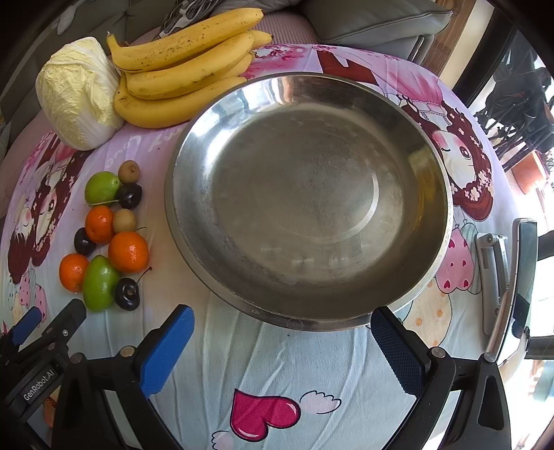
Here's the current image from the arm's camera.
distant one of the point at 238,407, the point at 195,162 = The point at 195,162
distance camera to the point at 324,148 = 18.4 cm
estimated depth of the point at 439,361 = 5.4 cm
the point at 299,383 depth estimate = 13.1 cm
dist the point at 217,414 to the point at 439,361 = 15.8 cm
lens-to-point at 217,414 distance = 12.2 cm
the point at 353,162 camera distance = 18.1 cm
